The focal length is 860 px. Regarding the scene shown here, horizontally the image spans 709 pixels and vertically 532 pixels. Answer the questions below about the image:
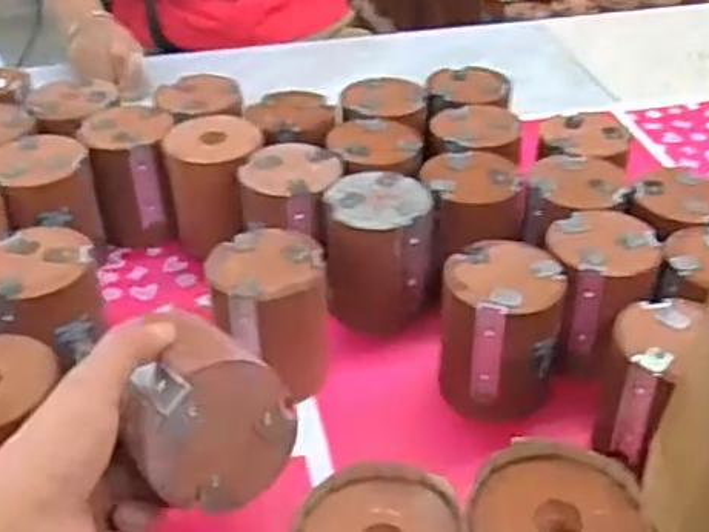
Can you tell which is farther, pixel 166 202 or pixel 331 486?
pixel 166 202

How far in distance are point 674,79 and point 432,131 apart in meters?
0.42

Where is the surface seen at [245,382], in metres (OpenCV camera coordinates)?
(-0.054, 0.057, 0.425)

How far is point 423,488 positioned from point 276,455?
7.7 centimetres

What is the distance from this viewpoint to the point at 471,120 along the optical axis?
2.360 ft

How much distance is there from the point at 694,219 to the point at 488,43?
0.50 metres

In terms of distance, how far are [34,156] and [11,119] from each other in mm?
77

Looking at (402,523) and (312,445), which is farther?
(312,445)

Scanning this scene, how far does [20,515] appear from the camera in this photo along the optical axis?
1.168ft

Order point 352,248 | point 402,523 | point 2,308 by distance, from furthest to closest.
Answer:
point 352,248 > point 2,308 > point 402,523

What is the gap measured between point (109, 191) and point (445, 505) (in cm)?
42.3

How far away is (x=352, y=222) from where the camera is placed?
59.9cm

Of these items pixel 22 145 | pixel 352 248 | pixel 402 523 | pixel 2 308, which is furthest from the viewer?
pixel 22 145

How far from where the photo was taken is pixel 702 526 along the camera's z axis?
1.190 ft

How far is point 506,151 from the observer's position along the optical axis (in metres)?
0.69

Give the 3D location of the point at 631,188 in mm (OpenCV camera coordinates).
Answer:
(207, -58, 633)

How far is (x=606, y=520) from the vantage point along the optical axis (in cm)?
39.9

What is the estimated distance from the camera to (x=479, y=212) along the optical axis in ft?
2.07

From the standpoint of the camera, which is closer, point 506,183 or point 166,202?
point 506,183

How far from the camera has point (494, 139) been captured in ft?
2.29

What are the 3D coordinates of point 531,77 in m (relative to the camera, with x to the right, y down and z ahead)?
(0.197, -0.210, 0.946)

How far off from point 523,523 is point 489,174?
1.025 ft

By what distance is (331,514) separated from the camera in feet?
1.34
